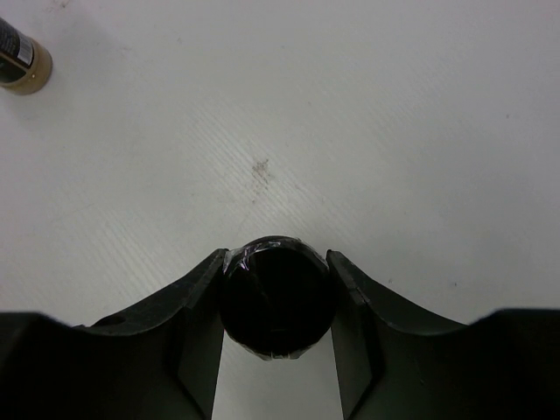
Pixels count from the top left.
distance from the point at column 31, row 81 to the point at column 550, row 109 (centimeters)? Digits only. 35.0
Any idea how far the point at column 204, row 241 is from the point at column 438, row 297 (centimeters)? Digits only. 15.3
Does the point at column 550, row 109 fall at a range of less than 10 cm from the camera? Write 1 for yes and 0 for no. 0
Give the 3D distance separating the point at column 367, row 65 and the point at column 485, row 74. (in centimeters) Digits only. 7.8
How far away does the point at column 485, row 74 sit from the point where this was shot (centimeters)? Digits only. 22.8
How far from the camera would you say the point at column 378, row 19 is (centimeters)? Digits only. 23.6
